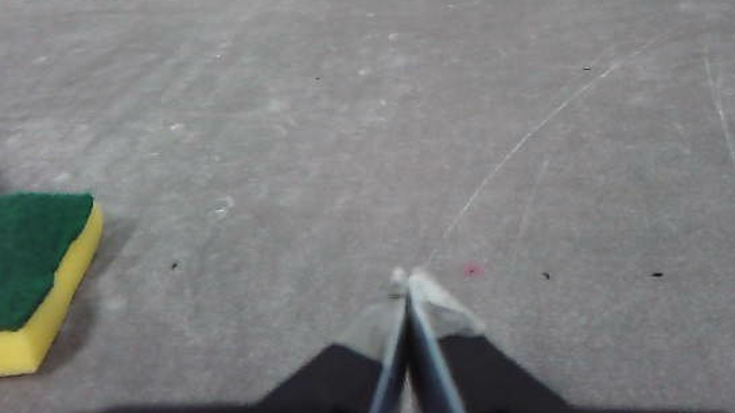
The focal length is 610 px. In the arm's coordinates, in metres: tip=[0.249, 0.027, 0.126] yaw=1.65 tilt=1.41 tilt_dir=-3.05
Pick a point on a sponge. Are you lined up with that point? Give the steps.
Sponge: pixel (20, 279)
Spot straight below the gripper: below the picture
Offset right in the picture ≈ -0.181 m
Offset up in the picture ≈ 0.114 m
Picture right, in the arm's axes = (cos(yaw), sin(yaw)) = (cos(1.65), sin(1.65)) = (-0.079, 0.997)
Picture up, in the arm's axes = (-sin(yaw), cos(yaw)) = (-0.997, -0.079)
Move = offset right × picture right + offset up × picture up = -0.181 × (-0.079, 0.997) + 0.114 × (-0.997, -0.079) = (-0.099, -0.189) m
Target = tip + move = (0.249, 0.027) + (-0.099, -0.189) = (0.150, -0.162) m
Distance to move = √((-0.099)² + (-0.189)²) = 0.213 m
Lined up (within 0.02 m)? 0.213 ≥ 0.02, so no
